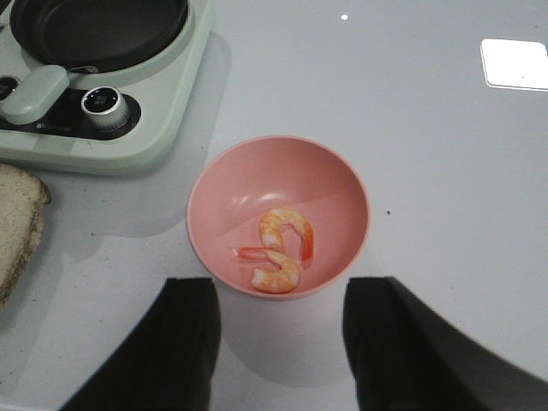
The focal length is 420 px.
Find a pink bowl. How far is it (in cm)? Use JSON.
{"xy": [269, 171], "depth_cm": 35.5}
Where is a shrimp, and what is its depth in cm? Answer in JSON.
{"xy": [272, 282], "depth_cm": 31.6}
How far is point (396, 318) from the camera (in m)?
0.096
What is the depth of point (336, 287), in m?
0.338
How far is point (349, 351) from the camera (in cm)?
10.9
